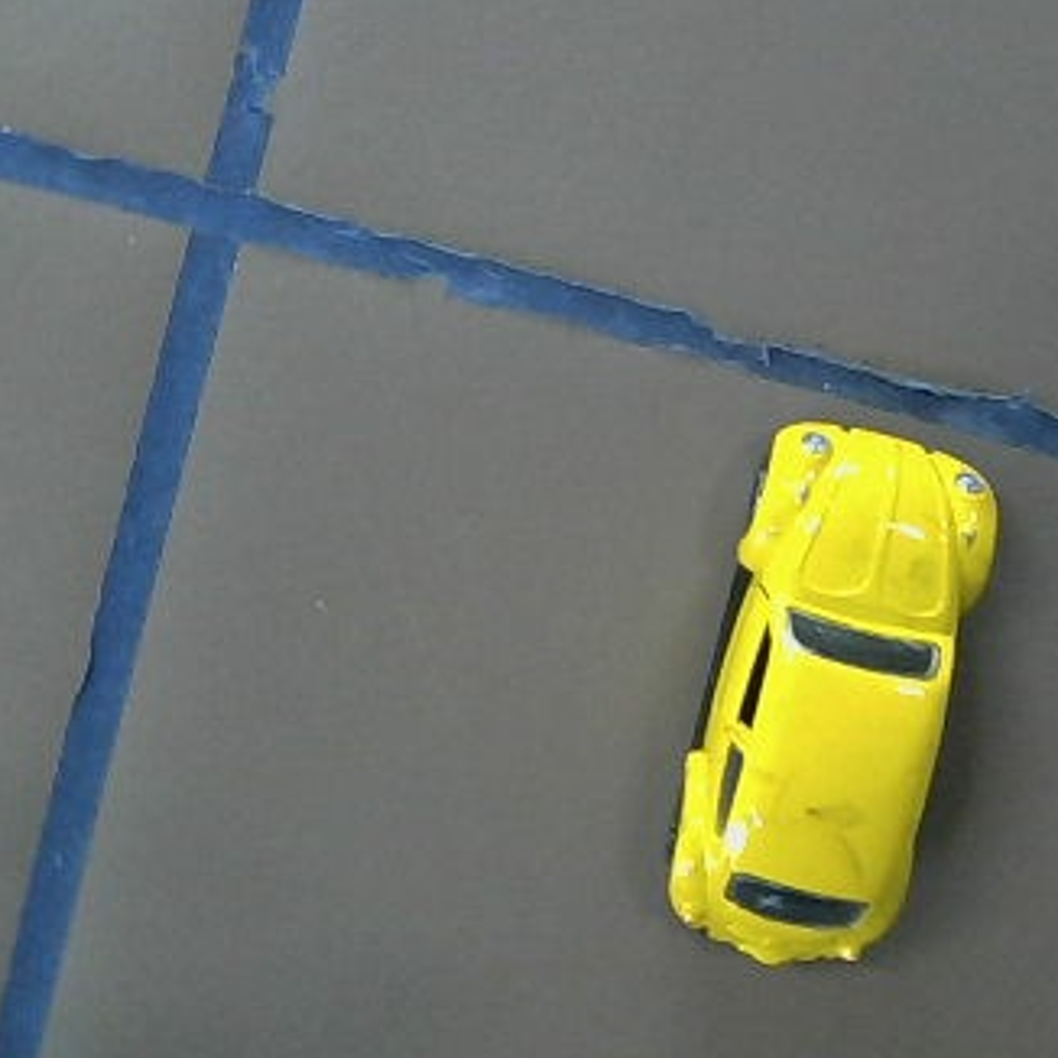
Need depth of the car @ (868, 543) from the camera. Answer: Roughly 28.7 cm.
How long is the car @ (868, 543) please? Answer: Roughly 10.4 cm.
